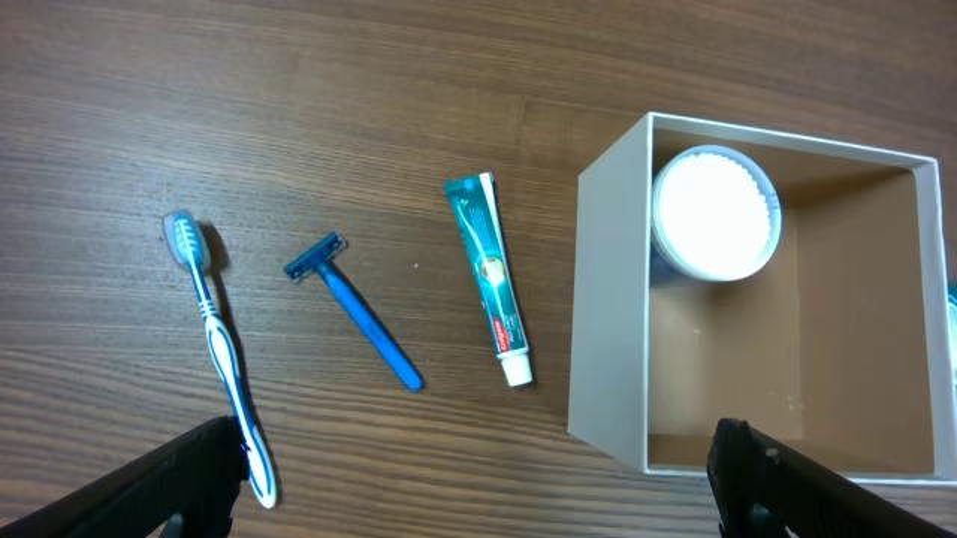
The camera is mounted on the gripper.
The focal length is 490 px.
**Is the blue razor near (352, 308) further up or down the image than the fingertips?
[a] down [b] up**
[b]

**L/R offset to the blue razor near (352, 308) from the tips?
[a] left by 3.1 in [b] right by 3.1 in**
[a]

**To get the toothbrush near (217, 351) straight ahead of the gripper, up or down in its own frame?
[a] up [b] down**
[b]

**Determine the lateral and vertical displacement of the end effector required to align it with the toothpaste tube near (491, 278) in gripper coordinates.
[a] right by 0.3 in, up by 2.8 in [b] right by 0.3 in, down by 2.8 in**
[b]

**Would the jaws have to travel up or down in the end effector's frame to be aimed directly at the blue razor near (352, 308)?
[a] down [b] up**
[a]

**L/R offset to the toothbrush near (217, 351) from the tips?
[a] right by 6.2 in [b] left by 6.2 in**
[b]

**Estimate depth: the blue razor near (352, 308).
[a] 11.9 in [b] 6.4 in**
[a]

